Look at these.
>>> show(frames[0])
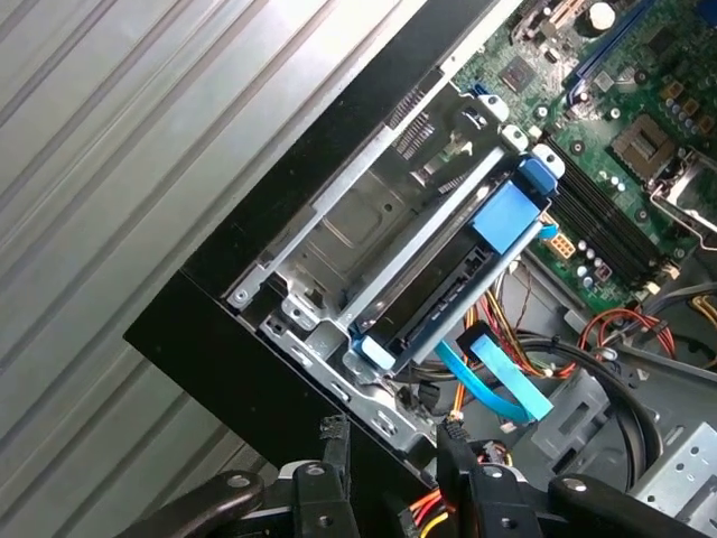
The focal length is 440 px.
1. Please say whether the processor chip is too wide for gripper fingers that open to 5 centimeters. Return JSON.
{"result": false}
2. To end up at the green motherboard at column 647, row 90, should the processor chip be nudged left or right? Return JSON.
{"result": "right"}
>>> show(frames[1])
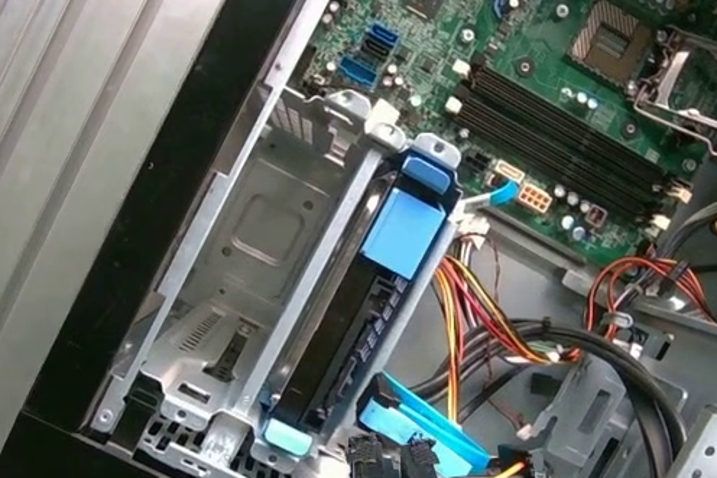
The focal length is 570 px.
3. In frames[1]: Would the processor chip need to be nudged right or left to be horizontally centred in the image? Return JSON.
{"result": "left"}
